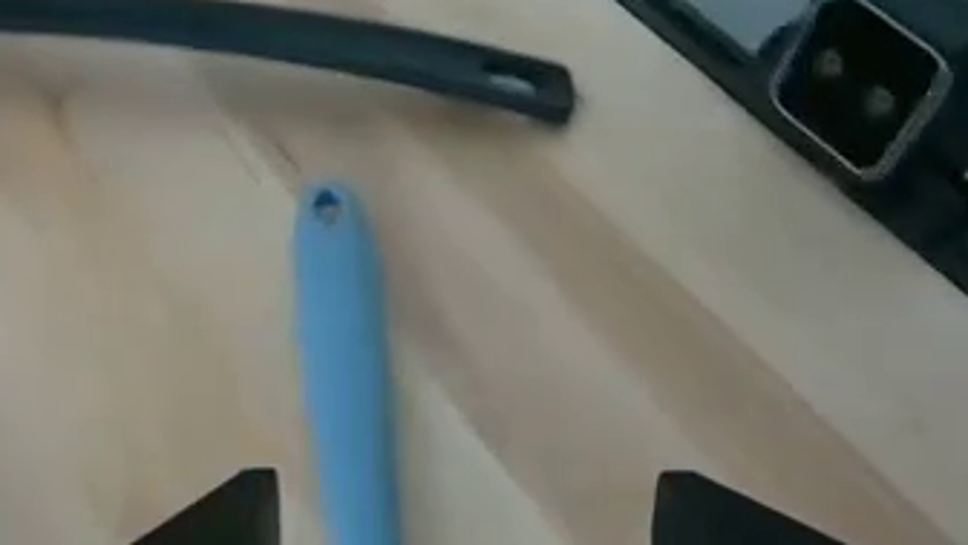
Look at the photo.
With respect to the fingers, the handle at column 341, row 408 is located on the left.
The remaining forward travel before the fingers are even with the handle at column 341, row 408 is 0.117 m.
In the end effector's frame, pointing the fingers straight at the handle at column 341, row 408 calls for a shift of 0.022 m left and 0.039 m down.
